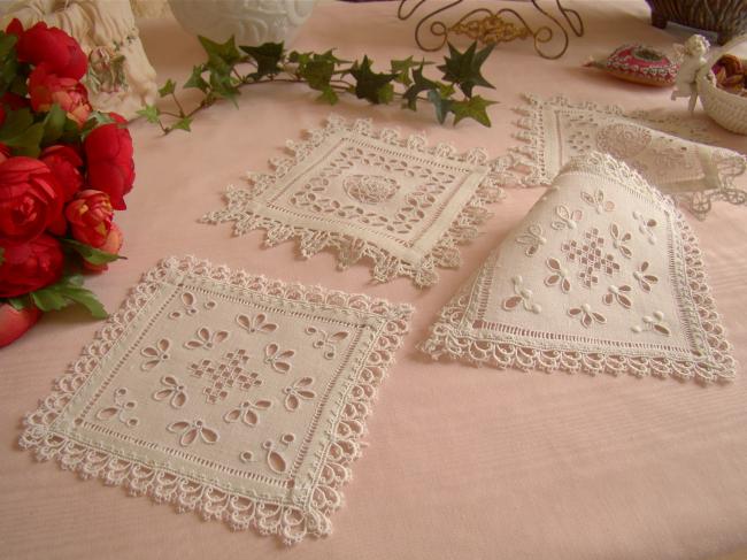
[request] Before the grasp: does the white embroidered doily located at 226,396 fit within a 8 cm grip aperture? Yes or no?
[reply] no
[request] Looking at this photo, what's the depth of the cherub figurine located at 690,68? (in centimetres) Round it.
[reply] 70
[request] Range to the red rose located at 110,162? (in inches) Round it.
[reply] 20
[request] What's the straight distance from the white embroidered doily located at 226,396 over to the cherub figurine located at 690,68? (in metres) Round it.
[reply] 0.46
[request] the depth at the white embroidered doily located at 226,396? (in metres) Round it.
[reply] 0.47
